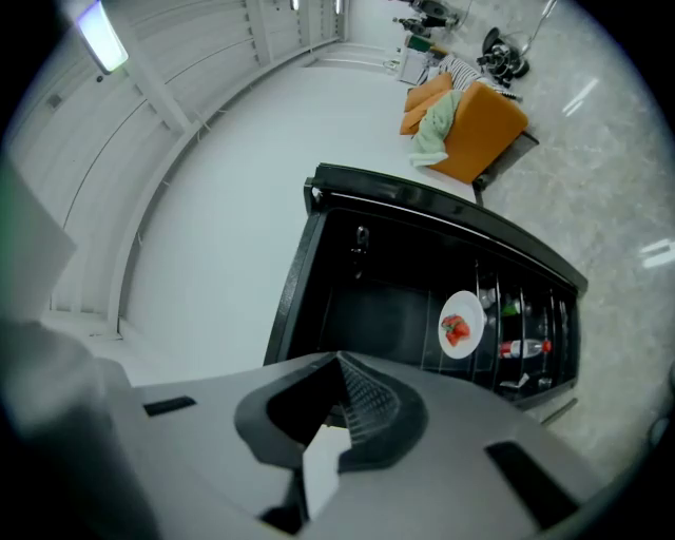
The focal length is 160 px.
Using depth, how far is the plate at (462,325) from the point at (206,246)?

They're about 122.3 cm apart.

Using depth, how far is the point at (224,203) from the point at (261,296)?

They're about 68.4 cm apart.

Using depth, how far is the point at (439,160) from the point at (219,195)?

They're about 145.3 cm apart.

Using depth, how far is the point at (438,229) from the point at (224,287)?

They're about 96.7 cm apart.

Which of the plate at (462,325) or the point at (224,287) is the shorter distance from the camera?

Closer: the plate at (462,325)

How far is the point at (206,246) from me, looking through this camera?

The point at (206,246) sits about 80.2 cm away.

